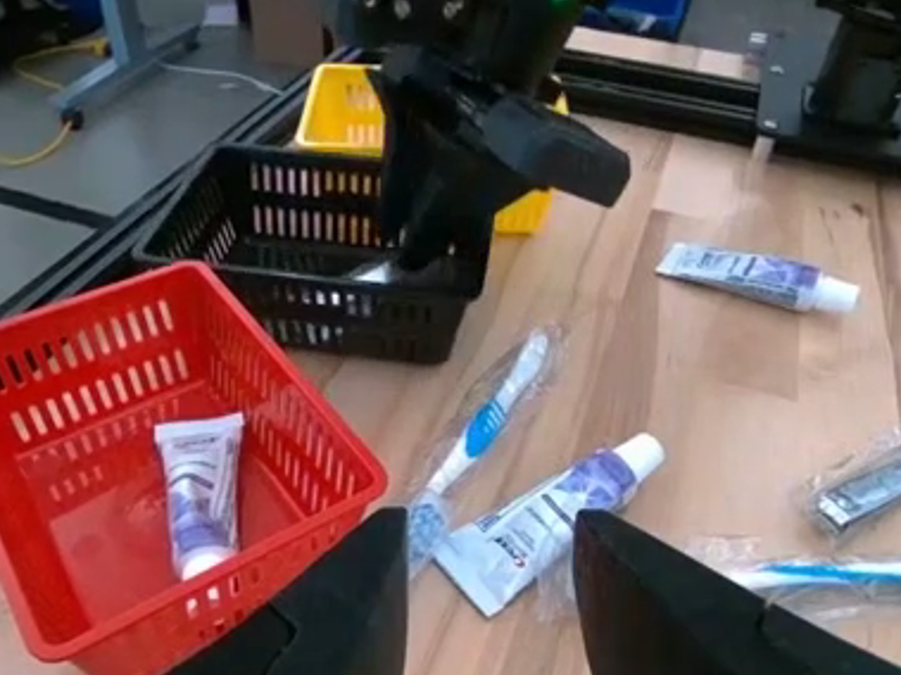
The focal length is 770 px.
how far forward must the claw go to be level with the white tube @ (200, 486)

To be level with the white tube @ (200, 486), the gripper must still advance 16.0cm.

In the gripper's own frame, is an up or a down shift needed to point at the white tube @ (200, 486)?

For pointing at the white tube @ (200, 486), the required vertical shift in the gripper's own frame is down.

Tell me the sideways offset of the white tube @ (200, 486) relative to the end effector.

I need to move sideways to line up with the white tube @ (200, 486), and the move is 9.3cm left.

